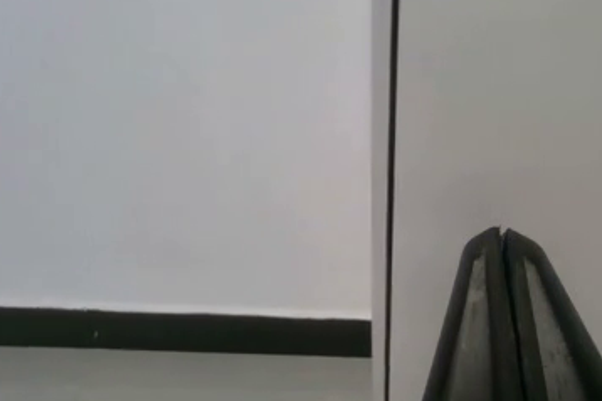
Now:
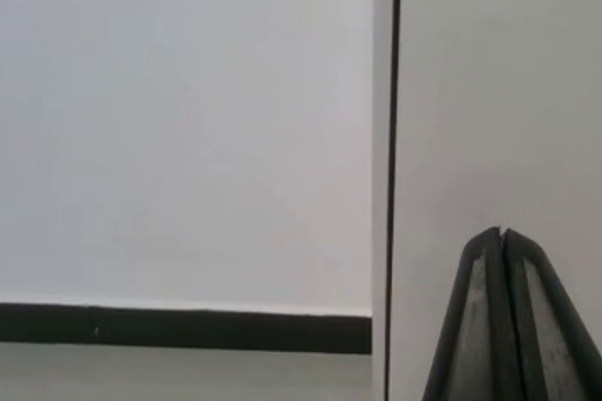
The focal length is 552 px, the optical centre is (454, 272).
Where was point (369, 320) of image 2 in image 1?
[368, 323]
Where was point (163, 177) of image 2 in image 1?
[164, 180]
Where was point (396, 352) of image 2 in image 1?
[395, 354]
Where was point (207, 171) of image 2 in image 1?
[207, 173]
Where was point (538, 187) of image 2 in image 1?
[540, 189]
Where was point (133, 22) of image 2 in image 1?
[134, 24]
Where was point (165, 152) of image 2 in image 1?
[165, 154]
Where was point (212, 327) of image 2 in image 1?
[212, 330]
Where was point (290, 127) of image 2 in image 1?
[290, 129]
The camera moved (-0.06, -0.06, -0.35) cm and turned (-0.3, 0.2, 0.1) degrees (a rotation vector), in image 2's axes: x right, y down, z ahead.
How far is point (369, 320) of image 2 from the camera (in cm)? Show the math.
Same point in image 1: (368, 323)
Lens distortion: small
With the camera's turn undone = (368, 323) rotated by (0.3, -0.2, -0.1) degrees = (366, 320)
Shift in x = 366 - 369 = -3 px, too small to triangulate
Depth by eye: about 74.8 cm
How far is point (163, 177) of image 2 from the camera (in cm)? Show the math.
Same point in image 1: (164, 180)
Lens distortion: small
With the camera's turn undone = (164, 180) rotated by (0.3, -0.2, -0.1) degrees = (161, 177)
Shift in x = 161 - 163 = -2 px, too small to triangulate
Depth by eye: about 61.2 cm
